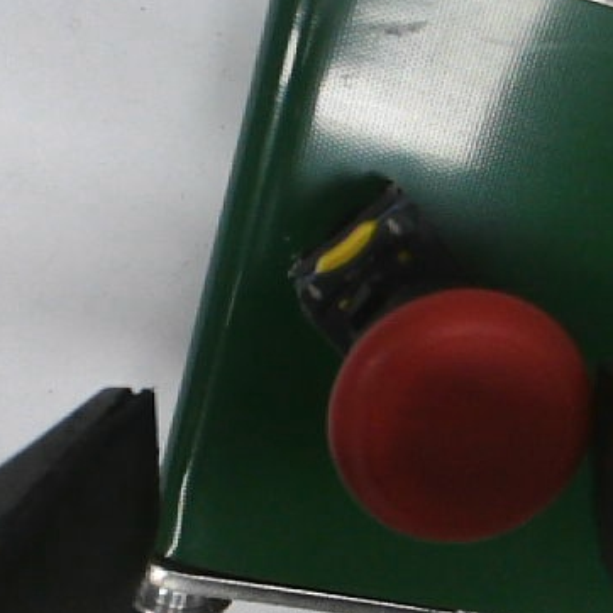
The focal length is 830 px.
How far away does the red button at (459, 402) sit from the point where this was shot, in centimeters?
about 11.6 cm
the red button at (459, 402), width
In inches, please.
about 1.5 in
